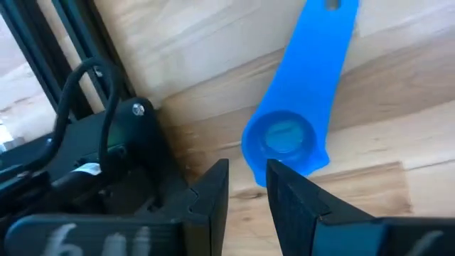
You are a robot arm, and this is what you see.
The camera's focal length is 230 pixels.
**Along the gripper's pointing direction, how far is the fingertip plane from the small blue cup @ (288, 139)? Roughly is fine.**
2 inches

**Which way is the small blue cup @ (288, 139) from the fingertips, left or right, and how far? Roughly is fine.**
Right 1 inch

